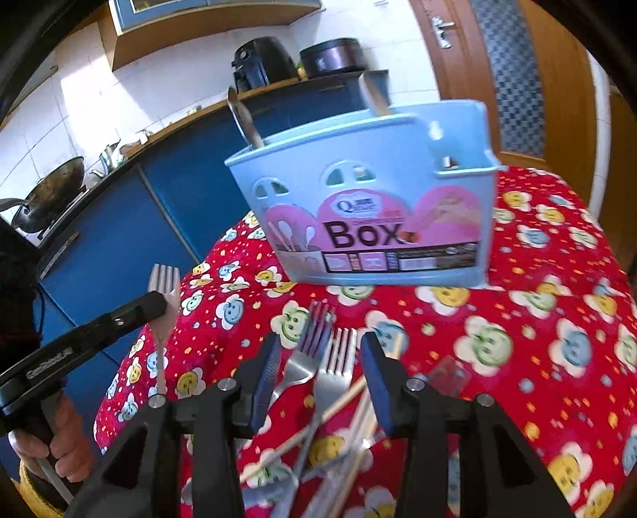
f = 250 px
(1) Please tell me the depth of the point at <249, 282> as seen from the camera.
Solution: In camera coordinates, the point at <249, 282> has a depth of 28.6 cm.
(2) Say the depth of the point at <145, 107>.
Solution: The point at <145, 107> appears at a camera distance of 65.1 cm.
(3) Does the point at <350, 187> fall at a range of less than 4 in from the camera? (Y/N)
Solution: N
